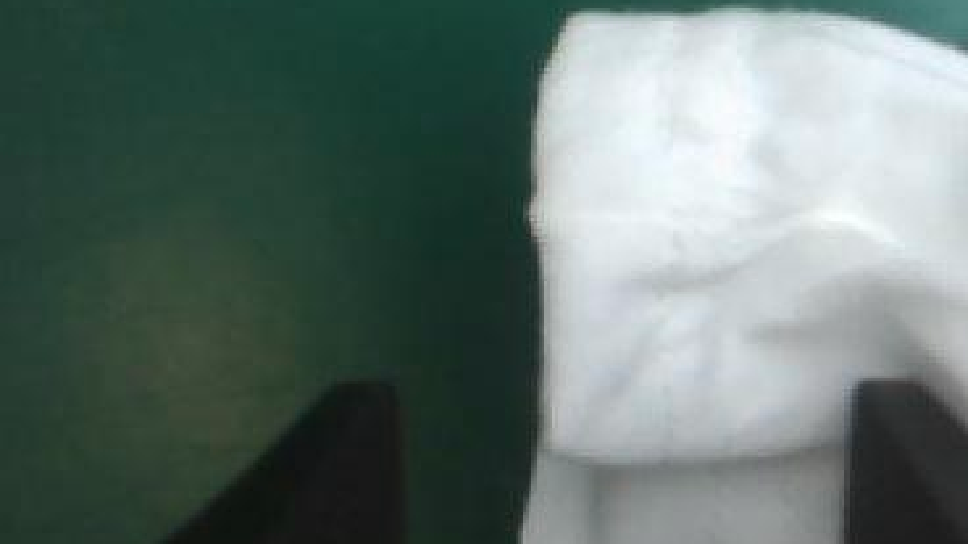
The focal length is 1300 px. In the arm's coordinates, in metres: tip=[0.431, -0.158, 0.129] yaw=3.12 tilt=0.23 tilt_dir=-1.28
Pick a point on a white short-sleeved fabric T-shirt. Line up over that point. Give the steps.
White short-sleeved fabric T-shirt: at (790, 329)
Where the gripper would land: (641, 449)
Gap right in the image ≈ 0.015 m
Gap up in the image ≈ 0.011 m
Image right, in the arm's axes = (cos(yaw), sin(yaw)) = (cos(3.12), sin(3.12)) = (-1.000, 0.022)
Image up, in the arm's axes = (-sin(yaw), cos(yaw)) = (-0.022, -1.000)
Move = gap right × image right + gap up × image up = 0.015 × (-1.000, 0.022) + 0.011 × (-0.022, -1.000) = (-0.015, -0.011) m
New position = tip + move = (0.431, -0.158) + (-0.015, -0.011) = (0.416, -0.169) m
Length of the move = √((-0.015)² + (-0.011)²) = 0.019 m
Already lined up (within 0.02 m)? 0.019 < 0.02, so yes
